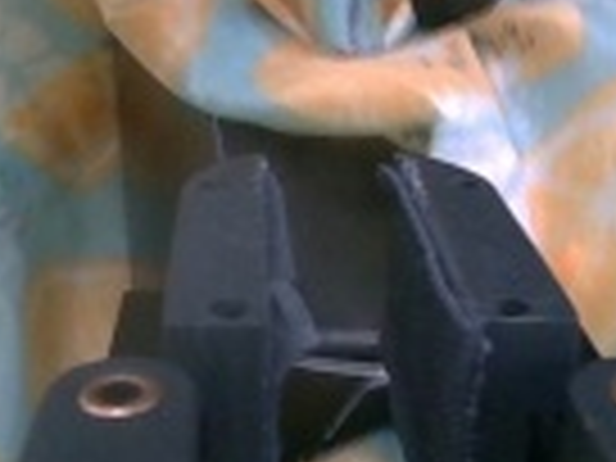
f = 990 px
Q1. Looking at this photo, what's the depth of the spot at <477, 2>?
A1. ~0.173 meters

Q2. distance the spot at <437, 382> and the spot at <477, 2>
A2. ~0.100 meters

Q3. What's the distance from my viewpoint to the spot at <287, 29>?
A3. ~0.172 meters

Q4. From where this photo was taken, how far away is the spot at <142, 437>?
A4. ~0.071 meters

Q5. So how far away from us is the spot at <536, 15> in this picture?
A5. ~0.176 meters

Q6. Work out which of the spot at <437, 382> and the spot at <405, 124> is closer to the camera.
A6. The spot at <437, 382>

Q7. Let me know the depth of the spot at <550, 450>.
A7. ~0.085 meters

